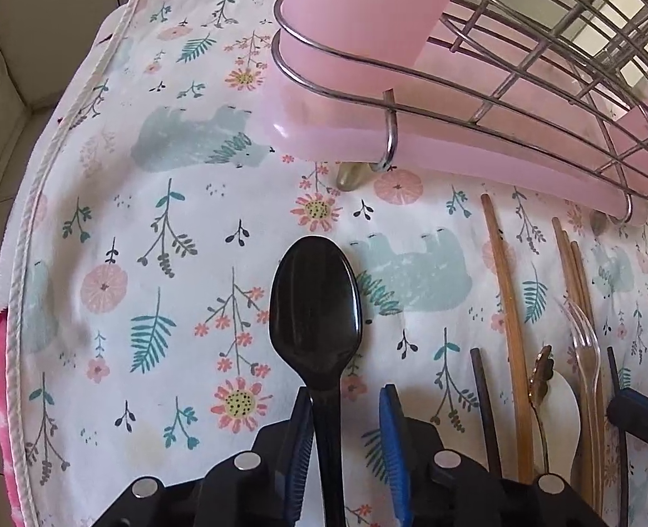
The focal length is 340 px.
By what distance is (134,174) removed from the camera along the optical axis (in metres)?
0.136

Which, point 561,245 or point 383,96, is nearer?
point 383,96

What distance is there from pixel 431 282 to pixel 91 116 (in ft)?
0.631

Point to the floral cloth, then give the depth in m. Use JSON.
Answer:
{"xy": [129, 211], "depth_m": 0.133}

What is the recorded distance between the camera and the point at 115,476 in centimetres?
9.5

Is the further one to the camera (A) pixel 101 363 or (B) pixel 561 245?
(B) pixel 561 245

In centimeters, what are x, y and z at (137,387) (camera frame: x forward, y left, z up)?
(11.1, 7.3, -4.4)

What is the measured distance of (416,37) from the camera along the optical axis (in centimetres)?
10.1

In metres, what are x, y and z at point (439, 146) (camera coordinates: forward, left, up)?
(0.133, -0.047, 0.051)

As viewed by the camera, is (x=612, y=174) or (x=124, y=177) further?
(x=612, y=174)

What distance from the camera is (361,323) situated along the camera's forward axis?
0.128m

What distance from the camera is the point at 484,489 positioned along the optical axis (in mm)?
59

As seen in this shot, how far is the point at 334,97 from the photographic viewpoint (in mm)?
123

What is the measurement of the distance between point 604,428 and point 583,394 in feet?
0.124

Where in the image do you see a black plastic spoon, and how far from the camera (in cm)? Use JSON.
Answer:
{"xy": [316, 300], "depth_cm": 12.7}

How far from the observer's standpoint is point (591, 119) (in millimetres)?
173

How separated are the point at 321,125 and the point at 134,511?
137mm

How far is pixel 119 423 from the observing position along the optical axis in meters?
0.104

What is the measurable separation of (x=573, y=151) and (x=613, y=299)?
0.338 ft
